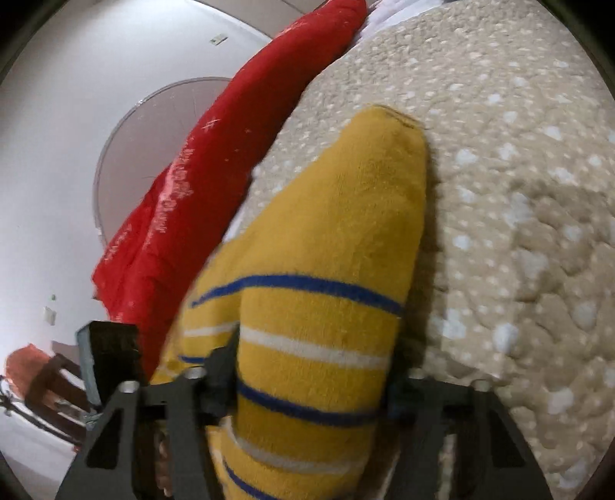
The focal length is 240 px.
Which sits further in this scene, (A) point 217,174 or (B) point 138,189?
(B) point 138,189

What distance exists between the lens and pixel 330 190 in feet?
0.293

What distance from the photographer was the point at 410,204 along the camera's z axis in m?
0.092

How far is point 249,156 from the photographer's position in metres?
0.389

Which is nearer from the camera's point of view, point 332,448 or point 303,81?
point 332,448

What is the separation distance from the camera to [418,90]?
0.153 metres

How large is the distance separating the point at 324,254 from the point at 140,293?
1.411 feet

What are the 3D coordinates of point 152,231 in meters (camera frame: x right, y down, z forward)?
(-0.281, -0.060, 0.374)

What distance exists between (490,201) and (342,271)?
77 mm

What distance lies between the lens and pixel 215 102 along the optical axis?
37.2cm

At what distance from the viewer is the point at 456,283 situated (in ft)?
0.272

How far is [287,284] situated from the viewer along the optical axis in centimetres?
7.8

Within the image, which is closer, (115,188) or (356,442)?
(356,442)

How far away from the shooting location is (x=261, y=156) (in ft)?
1.339

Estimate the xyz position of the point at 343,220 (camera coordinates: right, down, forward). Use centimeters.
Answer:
(1.4, -1.5, 8.2)

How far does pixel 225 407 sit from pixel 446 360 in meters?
0.082

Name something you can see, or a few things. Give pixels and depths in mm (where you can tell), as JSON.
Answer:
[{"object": "garment", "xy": [327, 269], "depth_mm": 76}, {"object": "quilt", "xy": [518, 192]}, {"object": "red blanket", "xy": [215, 184], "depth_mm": 372}]

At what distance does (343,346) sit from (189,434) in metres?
0.053
